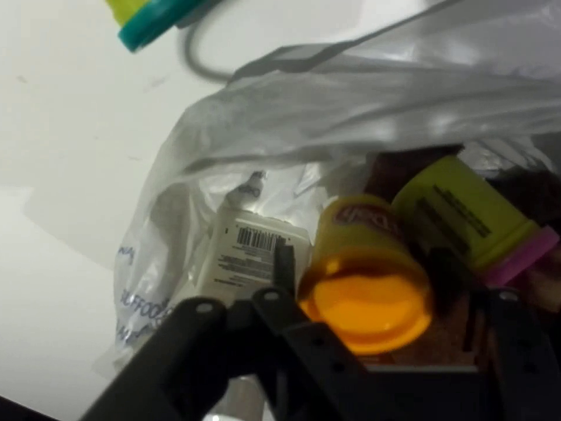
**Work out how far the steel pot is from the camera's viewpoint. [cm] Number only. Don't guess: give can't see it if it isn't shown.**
can't see it

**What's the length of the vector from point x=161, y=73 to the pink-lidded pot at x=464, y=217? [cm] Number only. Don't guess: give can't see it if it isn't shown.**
14.8

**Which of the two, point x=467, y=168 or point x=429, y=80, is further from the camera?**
point x=467, y=168

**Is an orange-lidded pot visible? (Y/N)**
Y

